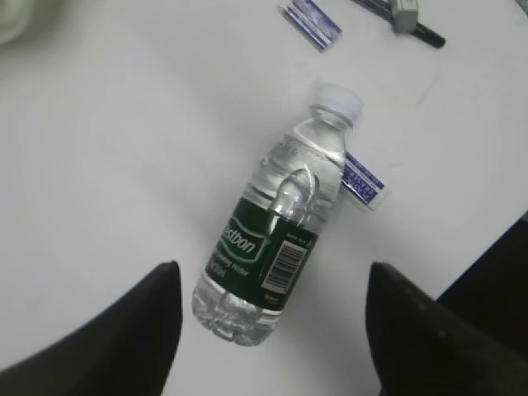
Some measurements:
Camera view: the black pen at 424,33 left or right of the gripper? Pretty sure it's right.
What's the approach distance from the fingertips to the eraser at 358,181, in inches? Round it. 7 in forward.
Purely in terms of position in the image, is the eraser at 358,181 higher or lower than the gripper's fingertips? In the image, the eraser at 358,181 appears higher than the gripper's fingertips.
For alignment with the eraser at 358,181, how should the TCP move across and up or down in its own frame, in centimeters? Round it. The sideways and vertical offset from the gripper's axis to the eraser at 358,181 is 7 cm right and 3 cm down.
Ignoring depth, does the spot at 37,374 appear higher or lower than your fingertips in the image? In the image, the spot at 37,374 appears lower than the fingertips.
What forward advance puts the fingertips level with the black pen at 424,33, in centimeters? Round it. About 22 cm.
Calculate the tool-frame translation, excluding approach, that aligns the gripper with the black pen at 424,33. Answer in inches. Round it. It's 4 in right and 3 in up in the gripper's frame.
